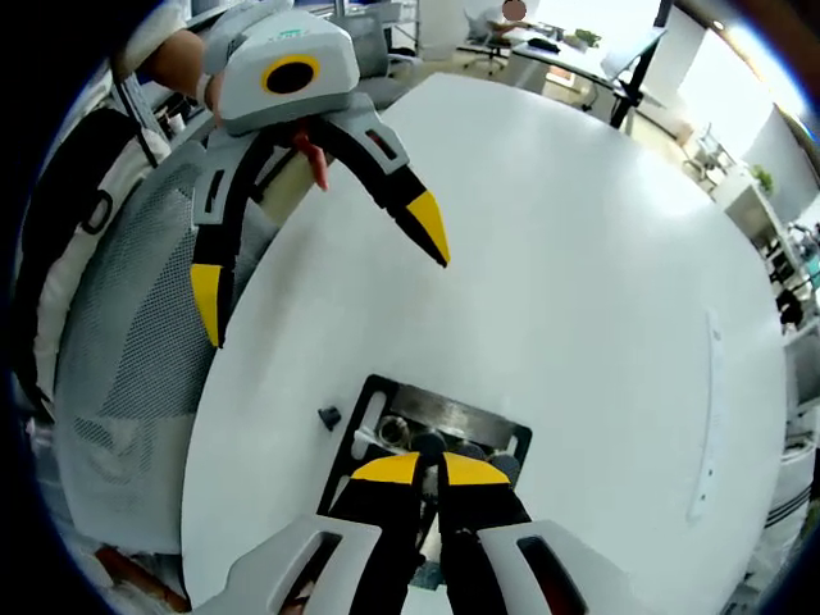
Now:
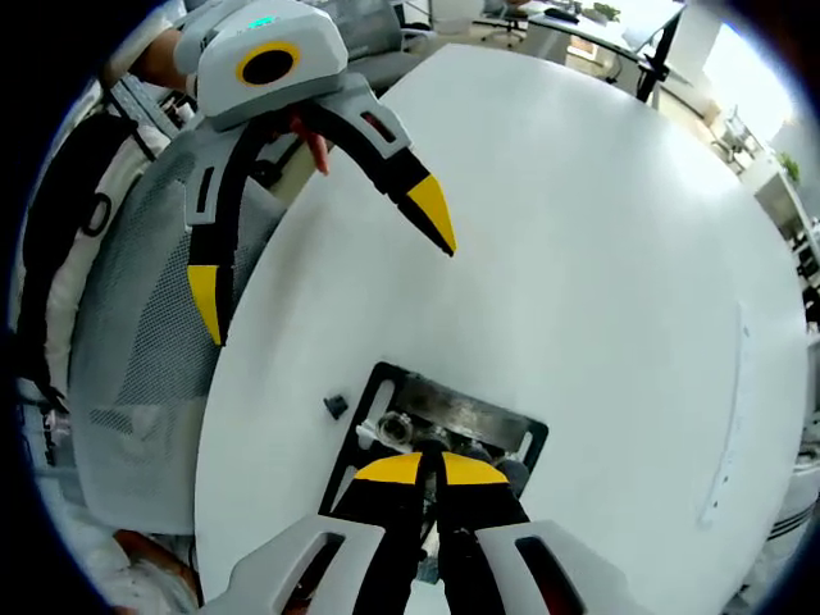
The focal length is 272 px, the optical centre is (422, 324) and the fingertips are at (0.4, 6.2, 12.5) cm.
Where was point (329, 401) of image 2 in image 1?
[323, 412]
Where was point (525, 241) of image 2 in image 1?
[509, 256]
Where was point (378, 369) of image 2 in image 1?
[370, 381]
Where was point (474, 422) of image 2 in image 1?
[465, 423]
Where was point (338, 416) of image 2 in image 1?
[332, 426]
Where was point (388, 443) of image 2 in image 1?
[384, 446]
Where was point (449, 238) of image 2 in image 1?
[443, 250]
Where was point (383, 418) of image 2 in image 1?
[380, 422]
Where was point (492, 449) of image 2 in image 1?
[484, 447]
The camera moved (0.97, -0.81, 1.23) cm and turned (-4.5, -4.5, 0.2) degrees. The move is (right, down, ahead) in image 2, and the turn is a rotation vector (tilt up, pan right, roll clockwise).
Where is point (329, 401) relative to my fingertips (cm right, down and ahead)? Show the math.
Match in image 1: (323, 412)
Lens distortion: too large to triangulate
Depth by eye ≈ 19.1 cm
Right of the camera ≈ -6.9 cm
Down from the camera ≈ 5.8 cm
From the fingertips = (right, down, depth) − fingertips = (-6.9, 5.8, 19.1) − (0.4, 6.2, 12.5) = (-7.3, -0.4, 6.6) cm
Between the fingers? no
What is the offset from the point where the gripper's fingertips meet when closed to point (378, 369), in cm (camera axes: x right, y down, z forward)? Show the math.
Match in image 1: (370, 381)
Lens distortion: small
Corrected for the turn = (370, 381) rotated by (4.5, 4.5, -0.2) degrees = (393, 359)
Shift in x = 393 − 378 = 15 px
Pixels from centre = 393 − 422 = -29 px
Depth = (focal length × move right − pixels from centre × move ahead) / shift = (272 × 0.97 − (-29) × 1.23) / 15 = (263.84 − (-35.67)) / 15 = 299.51 / 15 = 20.0 cm
Right of the camera = (x − centre x) × depth / focal length = (378 − 422) × 20.0 / 272 = -3.2 cm
Down from the camera = (y − centre y) × depth / focal length = (369 − 324) × 20.0 / 272 = 3.3 cm
From the fingertips = (right, down, depth) − fingertips = (-3.2, 3.3, 20.0) − (0.4, 6.2, 12.5) = (-3.6, -2.9, 7.5) cm
Between the fingers? no
